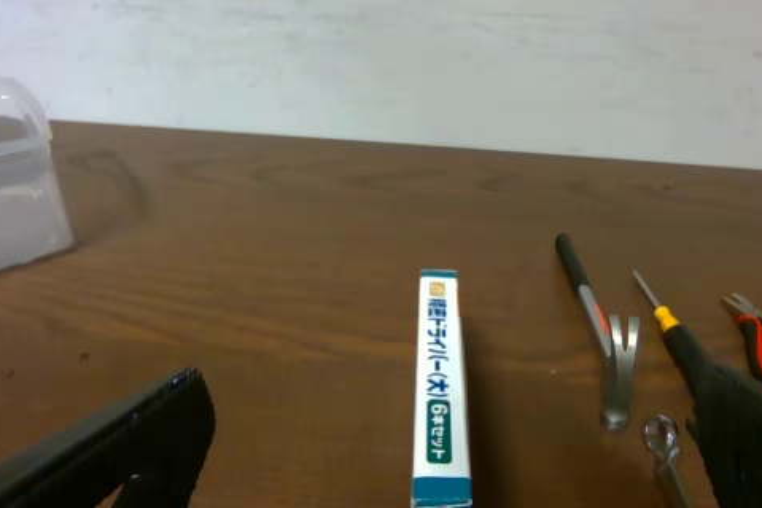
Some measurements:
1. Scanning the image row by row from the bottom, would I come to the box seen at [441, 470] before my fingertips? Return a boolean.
True.
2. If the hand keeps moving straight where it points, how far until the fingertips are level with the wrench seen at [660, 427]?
14.2 centimetres or so.
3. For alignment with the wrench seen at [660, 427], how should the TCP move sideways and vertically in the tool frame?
Jog 12.2 centimetres right and 15.4 centimetres down.
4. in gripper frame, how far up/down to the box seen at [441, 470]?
In the end effector's frame, the vertical correction needed to align with the box seen at [441, 470] is 7.7 centimetres down.
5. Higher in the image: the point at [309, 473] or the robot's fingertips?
In the image, the robot's fingertips appear higher than the point at [309, 473].
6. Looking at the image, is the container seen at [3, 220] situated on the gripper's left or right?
Looks like left.
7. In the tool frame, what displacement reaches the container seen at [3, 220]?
Using the gripper's own axes, the move from the fingertips to the container seen at [3, 220] is 31.8 centimetres left, 8.3 centimetres down and 26.0 centimetres forward.
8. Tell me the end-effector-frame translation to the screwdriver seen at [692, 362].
Go 15.3 centimetres right, 14.0 centimetres down and 18.1 centimetres forward.
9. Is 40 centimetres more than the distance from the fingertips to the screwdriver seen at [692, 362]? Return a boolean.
True
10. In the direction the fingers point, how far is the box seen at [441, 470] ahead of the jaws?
5.0 centimetres in the pointing direction.
